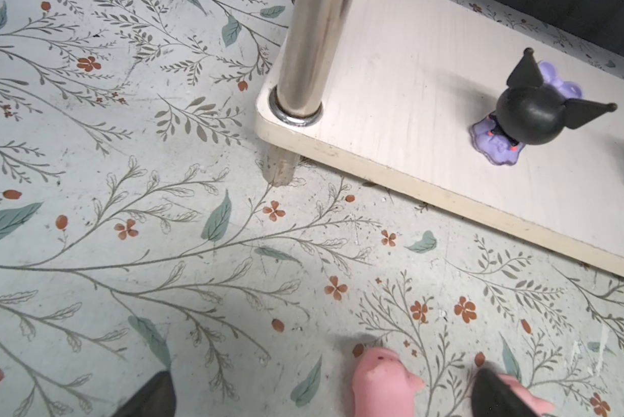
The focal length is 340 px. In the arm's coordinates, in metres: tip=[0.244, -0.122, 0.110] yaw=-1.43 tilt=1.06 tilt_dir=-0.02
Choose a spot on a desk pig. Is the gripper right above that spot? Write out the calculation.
Desk pig: pixel (378, 407)
Spot straight below the gripper: (266, 411)
Error right in the image: about 0.052 m
Error up in the image: about 0.001 m
Image right, in the arm's axes = (cos(yaw), sin(yaw)) = (cos(-1.43), sin(-1.43)) = (0.140, -0.990)
Image up, in the arm's axes = (-sin(yaw), cos(yaw)) = (0.990, 0.140)
Move = error right * image right + error up * image up = 0.052 * (0.140, -0.990) + 0.001 * (0.990, 0.140) = (0.008, -0.051) m
Goal = tip + move = (0.244, -0.122) + (0.008, -0.051) = (0.252, -0.173) m
Distance to move = sqrt(0.008^2 + (-0.051)^2) = 0.052 m
Lined up (within 0.02 m)? 0.052 >= 0.02, so no
